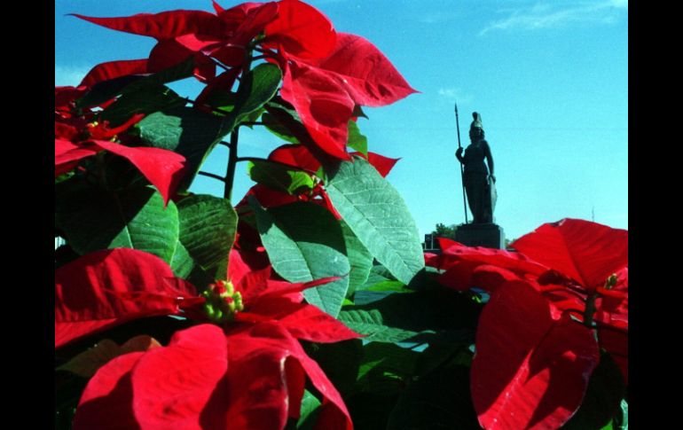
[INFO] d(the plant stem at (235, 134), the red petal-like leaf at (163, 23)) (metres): 0.13
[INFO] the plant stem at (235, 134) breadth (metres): 0.01
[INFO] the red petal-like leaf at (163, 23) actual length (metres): 0.15
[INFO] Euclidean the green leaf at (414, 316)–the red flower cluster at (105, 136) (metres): 0.33
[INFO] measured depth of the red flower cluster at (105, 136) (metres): 0.88
